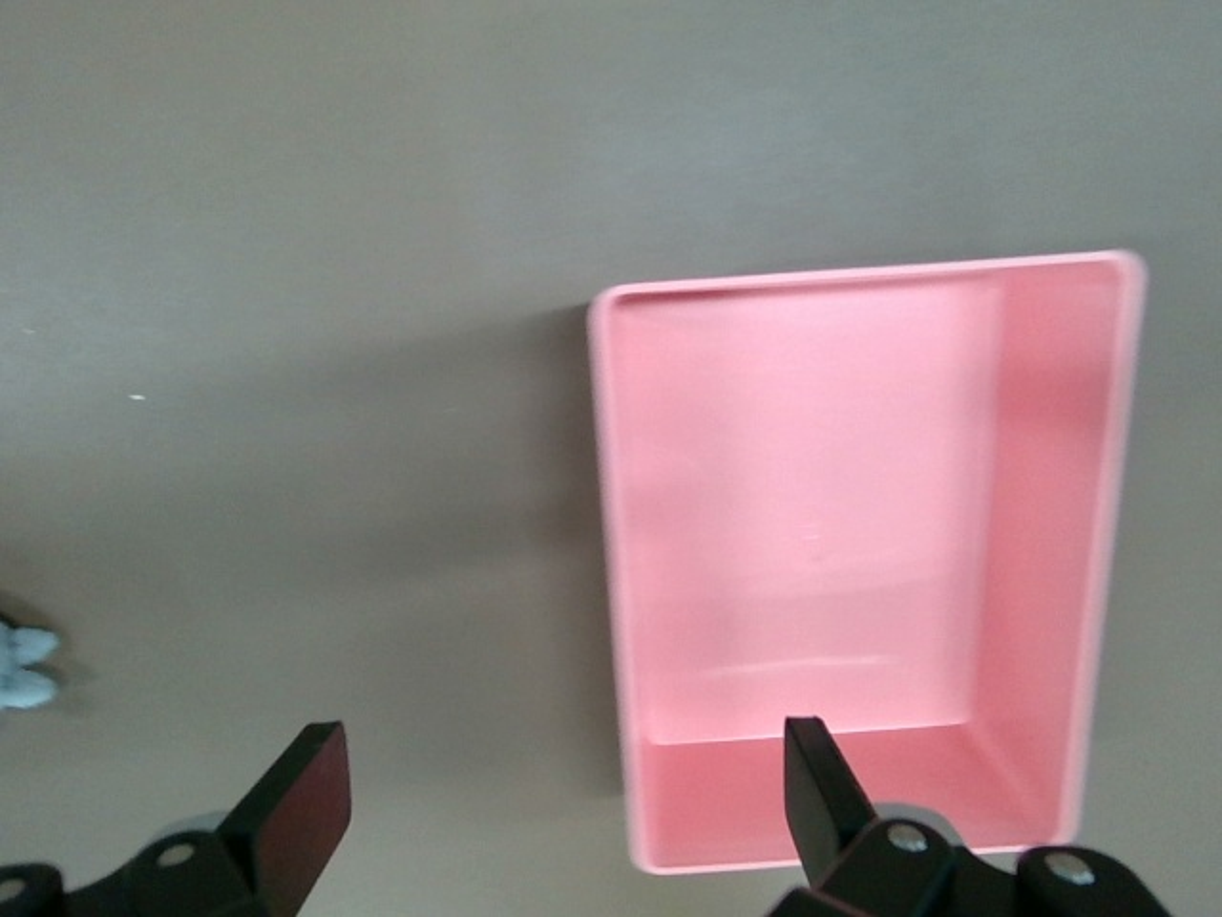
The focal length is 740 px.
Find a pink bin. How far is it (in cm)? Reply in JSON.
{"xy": [863, 463], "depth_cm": 44.3}
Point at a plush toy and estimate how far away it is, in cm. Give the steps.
Position in the image: (14, 648)
Opposite edges: (29, 627), (29, 707)
Size in pixels = 707 − 627 = 80 px
True size ≈ 5.3 cm
Depth = focal length × true size ÷ size in pixels = 740 × 5.3 ÷ 80 = 49.0 cm
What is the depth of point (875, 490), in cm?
44.8
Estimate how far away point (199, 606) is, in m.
0.469
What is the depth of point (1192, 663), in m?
0.482
